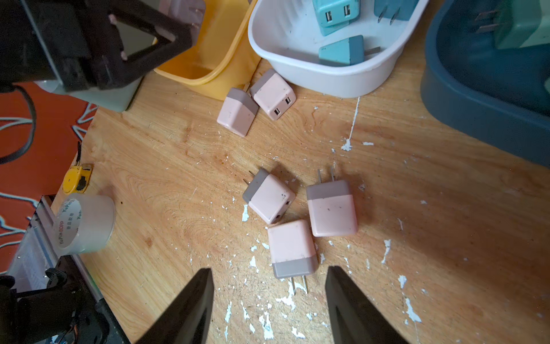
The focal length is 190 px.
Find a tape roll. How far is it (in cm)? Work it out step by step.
Position in the image: (86, 224)
Endpoints: (53, 223), (113, 228)
Span in pixels = √((113 - 53)² + (228 - 223)²) = 60 px
True span ≈ 10.5 cm
Depth = focal length · true span / span in pixels = 190 · 10.5 / 60 = 33.2 cm
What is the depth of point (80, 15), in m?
0.119
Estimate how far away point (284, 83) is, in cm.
23.0
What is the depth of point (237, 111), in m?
0.235
